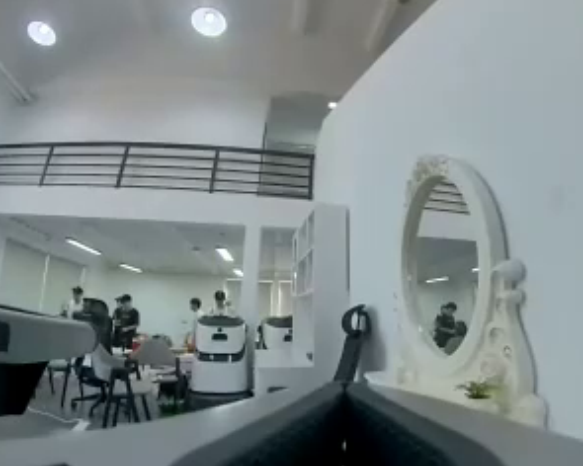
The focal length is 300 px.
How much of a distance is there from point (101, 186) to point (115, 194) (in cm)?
29.6

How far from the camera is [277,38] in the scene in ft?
17.827

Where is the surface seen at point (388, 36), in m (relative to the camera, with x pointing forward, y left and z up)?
(4.815, -1.679, 3.739)

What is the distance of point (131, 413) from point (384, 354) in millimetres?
2448

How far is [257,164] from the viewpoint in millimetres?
4756

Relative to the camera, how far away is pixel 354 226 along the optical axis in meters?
2.001

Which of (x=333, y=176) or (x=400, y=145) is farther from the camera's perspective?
(x=333, y=176)

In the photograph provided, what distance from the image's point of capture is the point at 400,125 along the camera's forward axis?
1.293 m

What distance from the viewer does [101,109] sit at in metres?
4.995

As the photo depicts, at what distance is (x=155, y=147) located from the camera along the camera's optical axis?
4.510m

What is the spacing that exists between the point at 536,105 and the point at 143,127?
5.705 metres

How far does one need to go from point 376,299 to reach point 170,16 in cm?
607.0

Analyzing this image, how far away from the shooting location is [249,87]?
5475 millimetres

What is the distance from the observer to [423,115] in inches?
41.17

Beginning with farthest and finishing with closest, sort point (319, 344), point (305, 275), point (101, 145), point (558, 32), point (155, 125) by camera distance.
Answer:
1. point (155, 125)
2. point (101, 145)
3. point (305, 275)
4. point (319, 344)
5. point (558, 32)

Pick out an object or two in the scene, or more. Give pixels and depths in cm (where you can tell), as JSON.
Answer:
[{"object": "mirror", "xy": [447, 259]}, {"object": "plant", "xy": [477, 388], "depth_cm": 51.5}]

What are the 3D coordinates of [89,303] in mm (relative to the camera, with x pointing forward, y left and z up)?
(2924, 2154, -715)

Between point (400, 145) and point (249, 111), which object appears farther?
point (249, 111)
